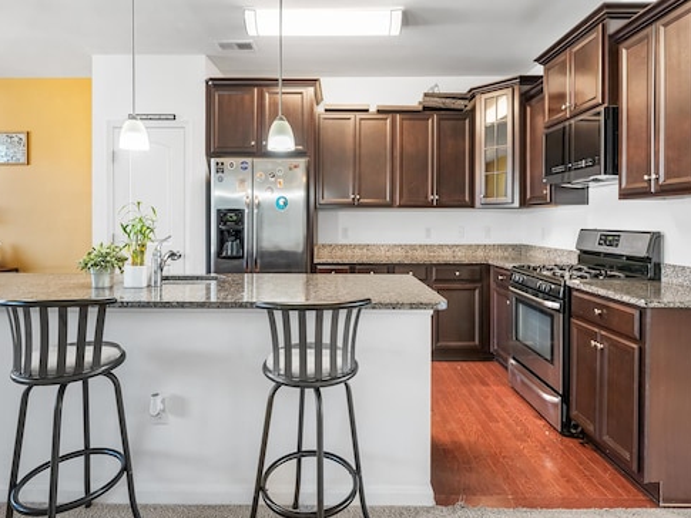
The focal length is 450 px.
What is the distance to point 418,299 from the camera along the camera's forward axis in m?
2.03

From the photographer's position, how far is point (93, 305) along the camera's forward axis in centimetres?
165

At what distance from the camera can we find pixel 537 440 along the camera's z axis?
2.81 meters

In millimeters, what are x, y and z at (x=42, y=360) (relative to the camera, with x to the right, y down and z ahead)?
(-1102, 365, 1634)

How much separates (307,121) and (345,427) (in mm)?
2803

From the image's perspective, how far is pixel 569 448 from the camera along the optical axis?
8.93ft

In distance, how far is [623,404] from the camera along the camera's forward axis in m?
2.30

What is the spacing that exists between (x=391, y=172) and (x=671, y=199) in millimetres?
2346

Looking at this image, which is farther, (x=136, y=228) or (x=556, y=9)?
(x=556, y=9)

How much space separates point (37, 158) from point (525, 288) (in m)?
4.91

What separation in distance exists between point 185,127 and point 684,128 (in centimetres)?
369

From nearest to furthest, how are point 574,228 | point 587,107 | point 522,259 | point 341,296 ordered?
point 341,296 < point 587,107 < point 574,228 < point 522,259

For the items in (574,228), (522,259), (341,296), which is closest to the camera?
(341,296)

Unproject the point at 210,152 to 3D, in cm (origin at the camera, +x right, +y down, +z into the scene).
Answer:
(-124, -97, 402)

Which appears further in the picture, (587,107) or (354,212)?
(354,212)

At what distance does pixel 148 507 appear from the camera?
6.90 feet

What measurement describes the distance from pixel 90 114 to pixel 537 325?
15.5 ft

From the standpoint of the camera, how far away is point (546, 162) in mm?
3396

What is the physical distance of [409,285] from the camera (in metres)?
2.43

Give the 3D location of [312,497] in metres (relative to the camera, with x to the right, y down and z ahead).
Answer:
(-0.15, 1.08, 2.13)

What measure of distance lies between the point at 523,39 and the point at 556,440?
3.07m

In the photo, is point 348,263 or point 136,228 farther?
point 348,263

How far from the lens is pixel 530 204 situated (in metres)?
4.00
